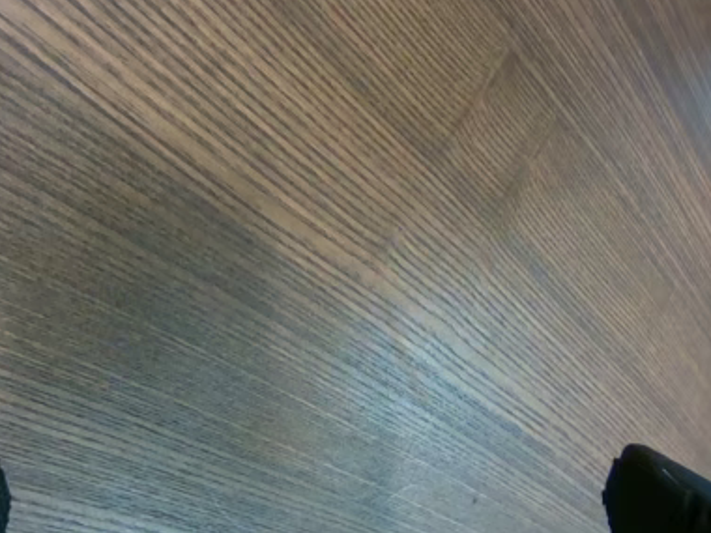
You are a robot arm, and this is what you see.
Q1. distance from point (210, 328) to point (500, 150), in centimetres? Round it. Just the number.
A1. 12

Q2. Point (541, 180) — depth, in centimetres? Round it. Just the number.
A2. 23

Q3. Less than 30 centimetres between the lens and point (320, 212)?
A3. Yes

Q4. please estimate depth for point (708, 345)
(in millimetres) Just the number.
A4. 349

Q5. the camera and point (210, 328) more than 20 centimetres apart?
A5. No

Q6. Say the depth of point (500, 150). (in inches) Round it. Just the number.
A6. 8

